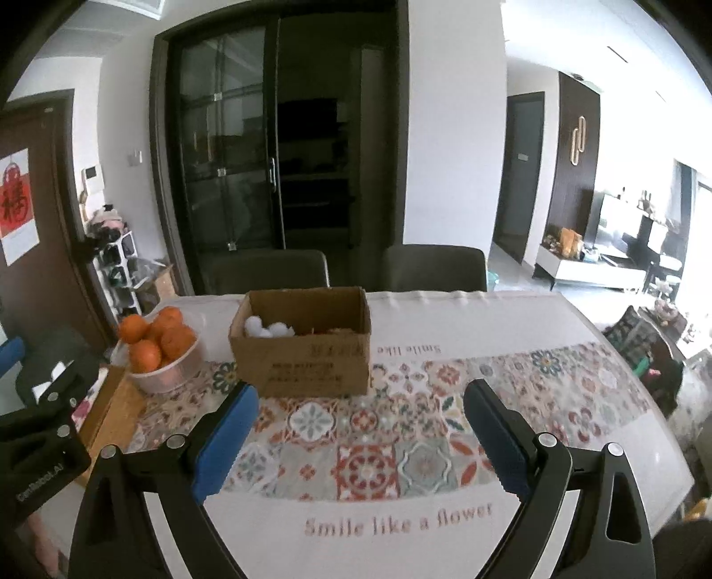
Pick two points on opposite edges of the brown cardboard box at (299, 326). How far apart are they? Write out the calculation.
Actual span ≈ 20.6 cm
Opposite edges: (298, 289), (301, 396)
Span in the image = √((301 − 298)² + (396 − 289)²) = 107 px
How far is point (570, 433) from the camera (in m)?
0.381
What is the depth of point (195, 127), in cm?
120.1
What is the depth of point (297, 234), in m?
1.739
